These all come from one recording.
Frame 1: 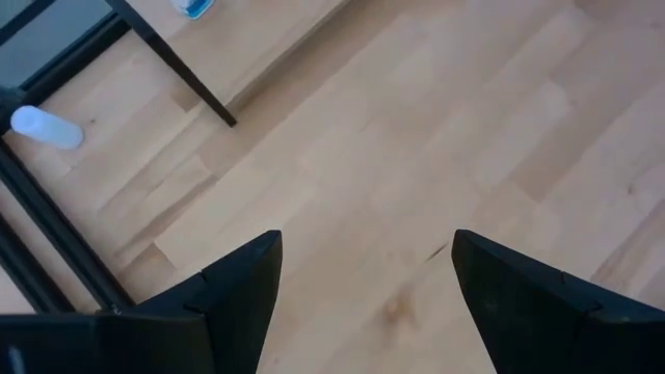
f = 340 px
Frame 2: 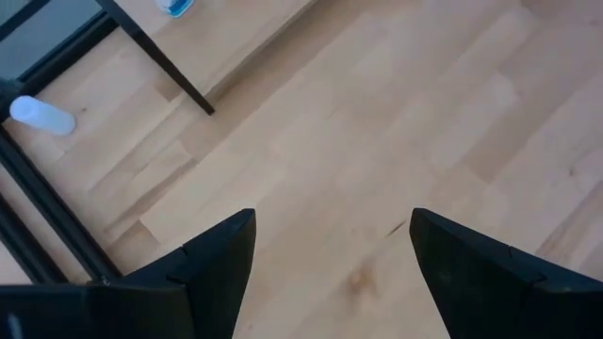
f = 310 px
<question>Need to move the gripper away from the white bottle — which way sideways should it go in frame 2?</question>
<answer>Right.</answer>
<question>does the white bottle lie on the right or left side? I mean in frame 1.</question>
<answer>Left.</answer>
